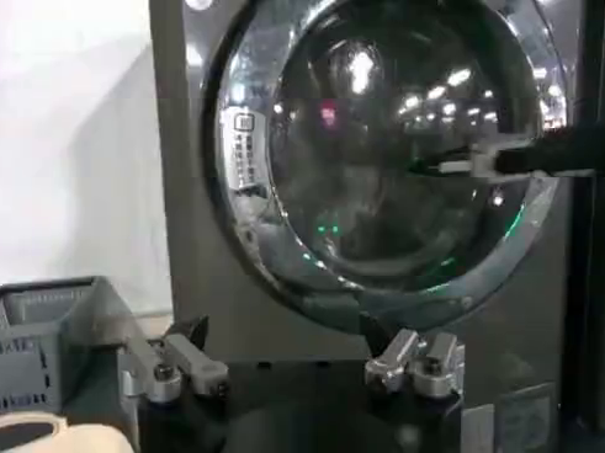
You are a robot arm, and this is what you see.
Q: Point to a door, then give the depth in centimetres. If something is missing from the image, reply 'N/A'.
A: (392,148), 60.1cm
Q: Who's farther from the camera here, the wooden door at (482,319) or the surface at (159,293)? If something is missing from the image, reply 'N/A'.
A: N/A
